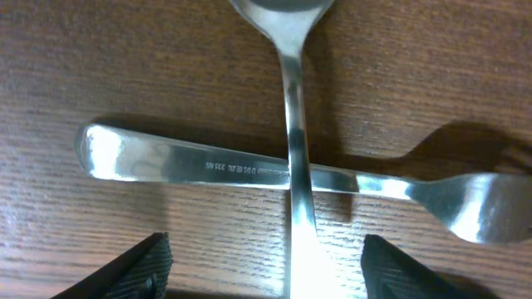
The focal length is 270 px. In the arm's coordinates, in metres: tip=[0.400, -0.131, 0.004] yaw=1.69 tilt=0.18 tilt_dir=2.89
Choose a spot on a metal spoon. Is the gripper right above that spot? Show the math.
Metal spoon: pixel (479, 203)
Where the gripper would land: (261, 229)
Offset right in the image ≈ 0.071 m
Offset up in the image ≈ 0.019 m
Image right, in the arm's axes = (cos(yaw), sin(yaw)) = (cos(1.69), sin(1.69)) = (-0.119, 0.993)
Image up, in the arm's axes = (-sin(yaw), cos(yaw)) = (-0.993, -0.119)
Move = offset right · image right + offset up · image up = 0.071 · (-0.119, 0.993) + 0.019 · (-0.993, -0.119) = (-0.027, 0.068) m
Goal = tip + move = (0.400, -0.131) + (-0.027, 0.068) = (0.373, -0.063) m
Distance to move = √((-0.027)² + 0.068²) = 0.073 m
Lined up (within 0.02 m)? 0.073 ≥ 0.02, so no
